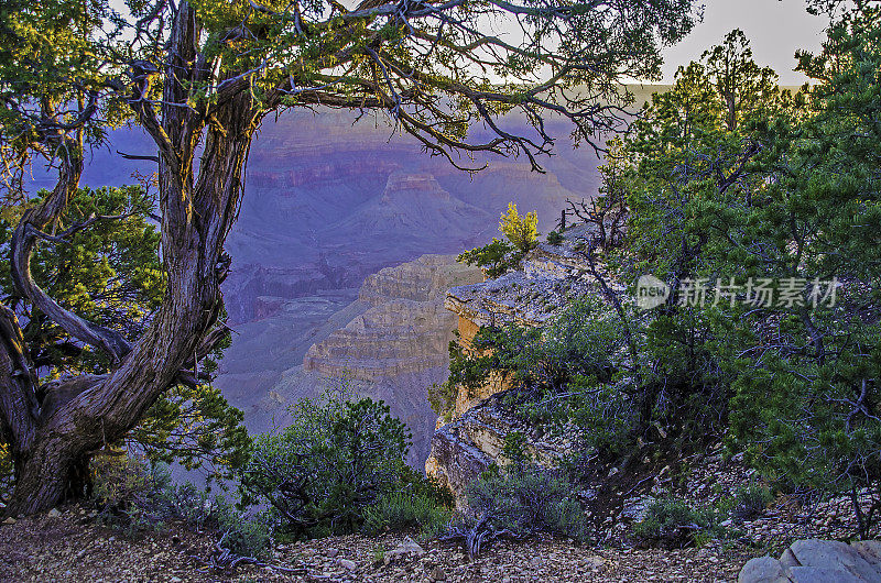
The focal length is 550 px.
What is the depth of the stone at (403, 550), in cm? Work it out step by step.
Edges: (385, 557), (425, 552)
Real size ≈ 33.4 cm
Size in the image = √((425 − 385)² + (557 − 552)²) = 40 px
Distance from the camera = focal length × real size ÷ size in the image = 550 × 33.4 ÷ 40 = 459.2 cm
